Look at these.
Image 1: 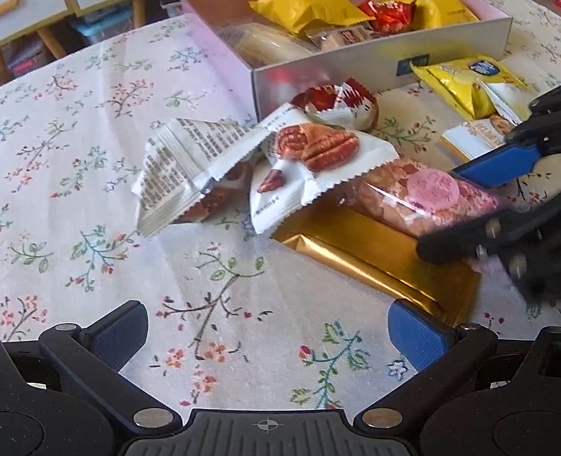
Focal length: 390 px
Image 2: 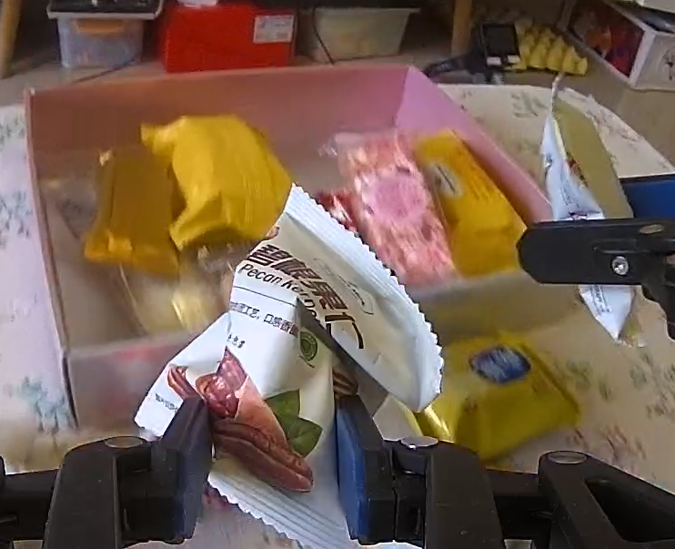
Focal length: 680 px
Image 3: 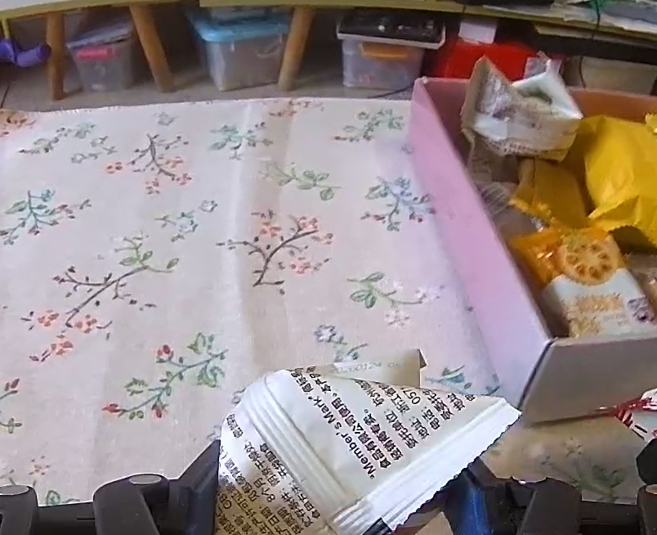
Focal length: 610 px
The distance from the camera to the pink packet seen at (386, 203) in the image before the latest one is twelve inches.
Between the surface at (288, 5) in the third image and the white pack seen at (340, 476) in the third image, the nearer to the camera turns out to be the white pack seen at (340, 476) in the third image.
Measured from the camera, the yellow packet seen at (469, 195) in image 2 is thirteen inches away.
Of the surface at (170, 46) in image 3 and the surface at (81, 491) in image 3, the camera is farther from the surface at (170, 46) in image 3.
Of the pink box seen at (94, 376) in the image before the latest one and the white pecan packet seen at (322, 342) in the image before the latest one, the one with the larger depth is the pink box.
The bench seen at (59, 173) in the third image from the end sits ten inches from the camera.
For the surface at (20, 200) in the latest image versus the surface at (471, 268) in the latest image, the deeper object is the surface at (20, 200) in the latest image.
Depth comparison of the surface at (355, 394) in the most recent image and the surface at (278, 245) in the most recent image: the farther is the surface at (278, 245) in the most recent image.
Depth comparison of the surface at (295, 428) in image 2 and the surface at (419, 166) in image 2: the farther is the surface at (419, 166) in image 2.
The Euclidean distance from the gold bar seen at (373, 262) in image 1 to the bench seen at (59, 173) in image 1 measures nine inches.
